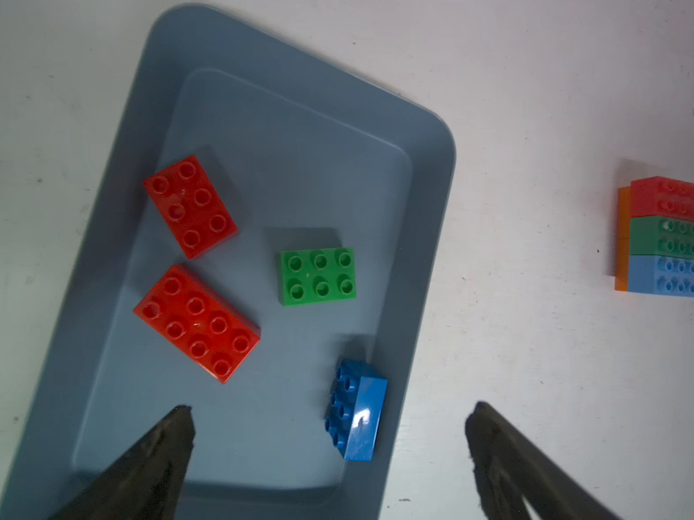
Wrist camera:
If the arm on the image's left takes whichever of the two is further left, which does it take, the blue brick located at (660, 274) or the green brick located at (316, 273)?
The green brick.

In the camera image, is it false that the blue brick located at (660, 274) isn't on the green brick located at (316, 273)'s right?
Yes.

